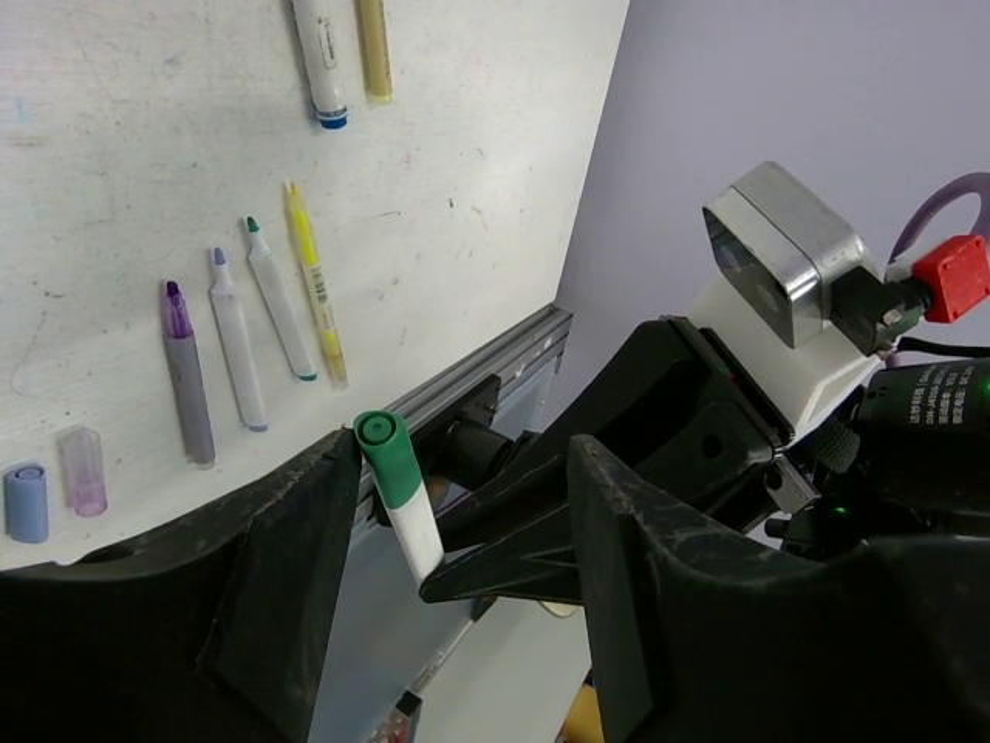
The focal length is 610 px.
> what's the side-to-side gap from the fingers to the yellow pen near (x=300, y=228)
Measured sideways from the fingers, the position of the yellow pen near (x=300, y=228) is 8.9 centimetres to the left.
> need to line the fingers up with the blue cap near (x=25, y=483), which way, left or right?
In the photo, the blue cap near (x=25, y=483) is found to the left of the gripper.
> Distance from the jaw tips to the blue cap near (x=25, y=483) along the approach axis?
The remaining forward travel before the fingers are even with the blue cap near (x=25, y=483) is 3.1 centimetres.
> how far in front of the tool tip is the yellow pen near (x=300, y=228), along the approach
The approach depth from the fingertips to the yellow pen near (x=300, y=228) is about 17.1 centimetres.
